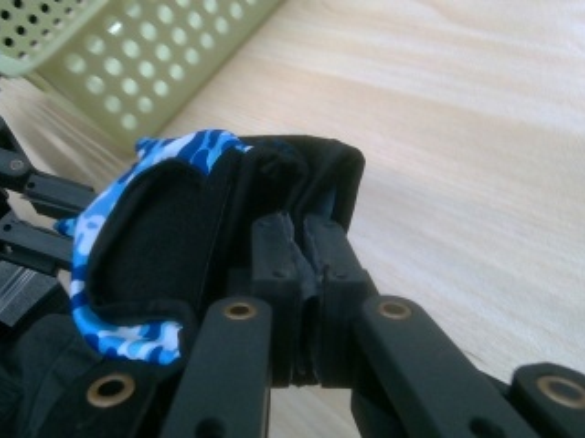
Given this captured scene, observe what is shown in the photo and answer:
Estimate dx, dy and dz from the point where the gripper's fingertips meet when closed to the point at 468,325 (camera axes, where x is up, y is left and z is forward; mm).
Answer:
(-30, -61, 27)

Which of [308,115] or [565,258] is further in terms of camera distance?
[308,115]

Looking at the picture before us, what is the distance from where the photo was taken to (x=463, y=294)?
14.5 cm

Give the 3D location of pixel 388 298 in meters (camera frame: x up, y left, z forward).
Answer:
(-0.015, -0.017, 0.075)

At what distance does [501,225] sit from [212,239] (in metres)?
0.113

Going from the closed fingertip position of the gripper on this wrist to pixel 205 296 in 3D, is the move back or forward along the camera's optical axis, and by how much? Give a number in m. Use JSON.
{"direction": "back", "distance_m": 0.022}

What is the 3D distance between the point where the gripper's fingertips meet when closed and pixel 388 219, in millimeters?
71

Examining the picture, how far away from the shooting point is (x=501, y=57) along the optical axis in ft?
0.634

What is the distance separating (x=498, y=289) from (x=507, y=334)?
0.016 meters

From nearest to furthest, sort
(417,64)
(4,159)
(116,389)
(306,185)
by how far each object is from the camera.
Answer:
(116,389), (306,185), (4,159), (417,64)

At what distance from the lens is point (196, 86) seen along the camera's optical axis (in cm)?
26.5

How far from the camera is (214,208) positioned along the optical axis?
0.097 metres

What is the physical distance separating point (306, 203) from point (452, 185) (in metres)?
0.093

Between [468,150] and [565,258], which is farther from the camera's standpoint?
[468,150]

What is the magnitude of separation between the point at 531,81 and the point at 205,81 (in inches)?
7.42

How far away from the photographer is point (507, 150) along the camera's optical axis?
16.8 centimetres

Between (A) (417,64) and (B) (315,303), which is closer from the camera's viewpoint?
(B) (315,303)

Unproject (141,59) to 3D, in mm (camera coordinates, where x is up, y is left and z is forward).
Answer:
(96, 90, 229)

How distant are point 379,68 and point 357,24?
0.046 metres

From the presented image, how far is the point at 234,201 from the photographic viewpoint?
0.096m

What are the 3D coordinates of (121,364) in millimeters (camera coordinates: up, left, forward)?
(-21, 25, 56)

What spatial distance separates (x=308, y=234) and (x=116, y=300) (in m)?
0.051

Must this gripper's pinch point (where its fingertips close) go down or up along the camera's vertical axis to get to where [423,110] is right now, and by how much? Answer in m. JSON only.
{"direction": "up", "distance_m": 0.058}

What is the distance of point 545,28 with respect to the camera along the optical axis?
0.193 m

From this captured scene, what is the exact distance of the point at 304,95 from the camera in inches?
9.02

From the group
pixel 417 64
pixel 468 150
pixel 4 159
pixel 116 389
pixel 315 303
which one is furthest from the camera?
pixel 417 64

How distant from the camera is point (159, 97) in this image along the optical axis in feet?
0.817
